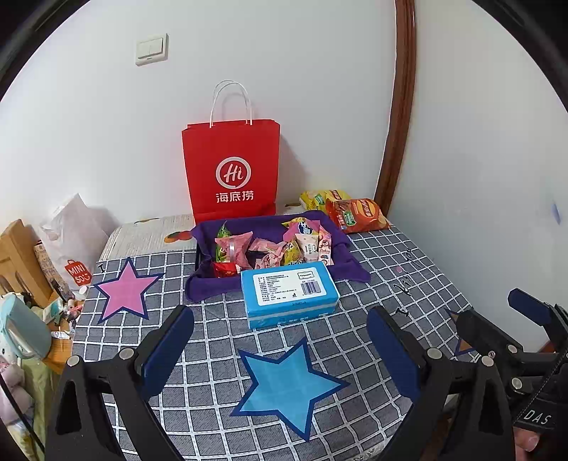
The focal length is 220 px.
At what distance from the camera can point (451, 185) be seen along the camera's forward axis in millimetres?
508

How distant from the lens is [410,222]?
0.723 m

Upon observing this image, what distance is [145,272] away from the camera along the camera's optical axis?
42.3 cm

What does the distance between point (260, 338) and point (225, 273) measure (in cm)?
13.8

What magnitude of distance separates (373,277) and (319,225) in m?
0.200

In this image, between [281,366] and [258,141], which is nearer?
[281,366]

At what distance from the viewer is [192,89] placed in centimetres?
42.2

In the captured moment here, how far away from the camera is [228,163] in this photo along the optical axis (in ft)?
1.547

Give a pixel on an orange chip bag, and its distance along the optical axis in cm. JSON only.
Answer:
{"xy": [355, 213], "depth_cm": 58.6}

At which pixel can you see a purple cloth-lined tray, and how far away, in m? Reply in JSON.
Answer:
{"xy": [341, 245], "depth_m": 0.495}

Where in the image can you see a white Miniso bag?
(76,248)

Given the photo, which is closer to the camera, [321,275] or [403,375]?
[403,375]

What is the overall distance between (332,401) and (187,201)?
62.7 centimetres

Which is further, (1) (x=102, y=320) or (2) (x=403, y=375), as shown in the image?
(1) (x=102, y=320)

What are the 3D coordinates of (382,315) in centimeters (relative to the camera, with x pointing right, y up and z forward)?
(5.0, -3.4, 9.5)

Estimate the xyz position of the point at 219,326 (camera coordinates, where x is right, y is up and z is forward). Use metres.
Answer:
(-0.105, -0.138, 0.348)

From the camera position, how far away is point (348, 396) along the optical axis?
258 millimetres

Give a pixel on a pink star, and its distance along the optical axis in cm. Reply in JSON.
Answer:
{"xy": [126, 289], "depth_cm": 38.0}

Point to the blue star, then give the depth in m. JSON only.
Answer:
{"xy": [288, 387], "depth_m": 0.271}

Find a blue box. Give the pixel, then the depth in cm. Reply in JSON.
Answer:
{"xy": [289, 293], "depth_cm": 34.8}

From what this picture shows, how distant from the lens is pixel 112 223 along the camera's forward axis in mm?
556

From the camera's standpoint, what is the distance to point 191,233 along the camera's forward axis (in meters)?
0.502

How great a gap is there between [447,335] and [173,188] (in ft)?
2.603
